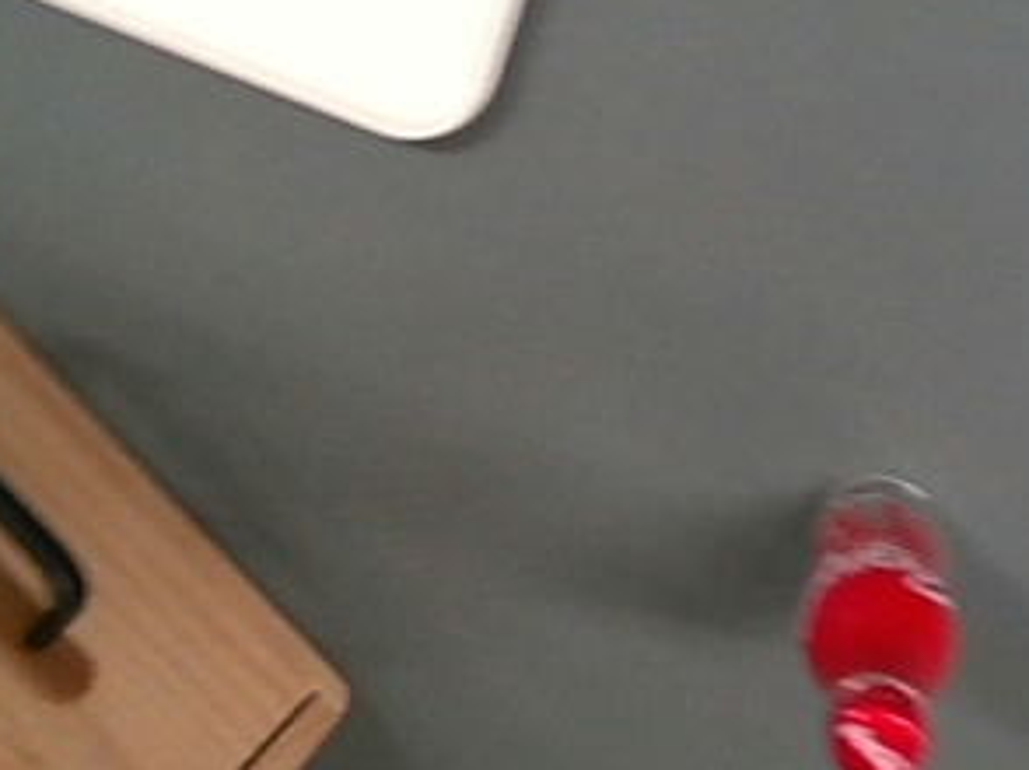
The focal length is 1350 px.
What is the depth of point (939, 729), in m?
0.592
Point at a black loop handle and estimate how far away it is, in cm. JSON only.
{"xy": [68, 593], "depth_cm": 46.8}
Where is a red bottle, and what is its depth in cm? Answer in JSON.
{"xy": [876, 603], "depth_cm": 44.7}
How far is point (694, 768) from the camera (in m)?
0.609
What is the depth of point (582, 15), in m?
0.526
